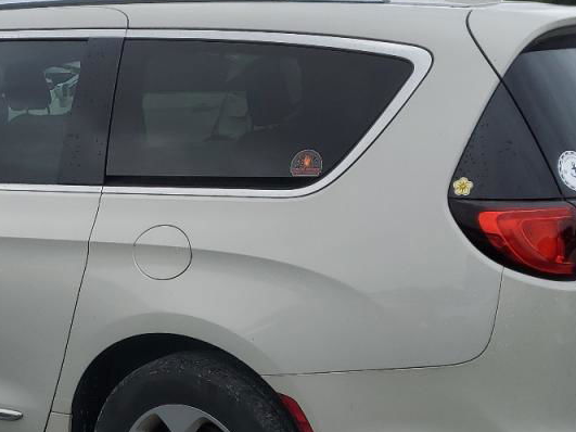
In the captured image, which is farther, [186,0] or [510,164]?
[186,0]

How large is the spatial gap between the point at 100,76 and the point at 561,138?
52.8 inches

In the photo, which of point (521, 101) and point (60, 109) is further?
point (60, 109)

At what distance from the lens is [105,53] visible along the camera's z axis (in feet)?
11.4

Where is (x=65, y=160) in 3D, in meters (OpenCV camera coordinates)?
(-0.67, -0.17, 3.43)

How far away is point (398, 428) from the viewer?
2.91m

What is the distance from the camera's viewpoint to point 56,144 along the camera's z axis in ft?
11.3

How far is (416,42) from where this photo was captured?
120 inches

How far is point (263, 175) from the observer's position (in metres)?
3.12

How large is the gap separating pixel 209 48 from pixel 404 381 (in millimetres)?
1114

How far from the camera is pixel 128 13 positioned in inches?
138

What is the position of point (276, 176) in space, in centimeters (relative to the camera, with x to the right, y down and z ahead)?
(-3, -11, 310)

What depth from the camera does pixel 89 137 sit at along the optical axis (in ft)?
11.2

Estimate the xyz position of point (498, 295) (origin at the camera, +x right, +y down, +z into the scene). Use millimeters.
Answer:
(497, 193, 2815)

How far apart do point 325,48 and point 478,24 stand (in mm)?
394

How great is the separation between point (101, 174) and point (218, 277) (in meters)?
0.55

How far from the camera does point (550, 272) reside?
9.39 feet

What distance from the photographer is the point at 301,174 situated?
3.07 meters

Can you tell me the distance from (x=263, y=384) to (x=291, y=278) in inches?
12.3

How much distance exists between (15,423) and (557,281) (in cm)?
169
